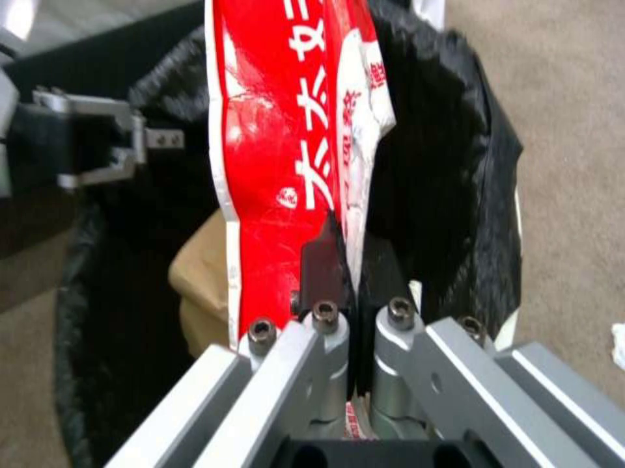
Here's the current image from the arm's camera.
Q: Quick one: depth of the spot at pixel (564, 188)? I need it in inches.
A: 28.3 in from the camera.
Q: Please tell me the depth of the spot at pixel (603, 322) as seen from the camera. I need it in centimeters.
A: About 55.8 cm.
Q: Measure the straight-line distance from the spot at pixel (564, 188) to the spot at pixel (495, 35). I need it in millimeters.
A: About 573 mm.
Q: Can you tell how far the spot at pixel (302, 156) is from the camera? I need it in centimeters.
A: About 14.9 cm.
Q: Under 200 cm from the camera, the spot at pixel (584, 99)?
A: yes
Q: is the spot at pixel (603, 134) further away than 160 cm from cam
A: no
